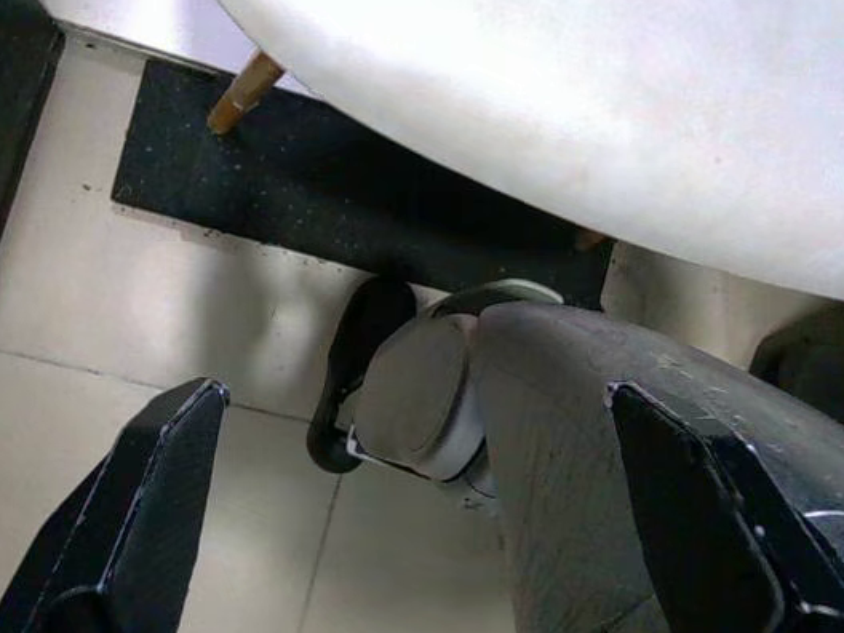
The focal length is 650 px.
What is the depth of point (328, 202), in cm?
60.7
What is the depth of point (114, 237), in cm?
61.0
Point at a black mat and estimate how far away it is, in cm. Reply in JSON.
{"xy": [323, 192], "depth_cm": 60.5}
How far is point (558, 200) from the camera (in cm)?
22.2
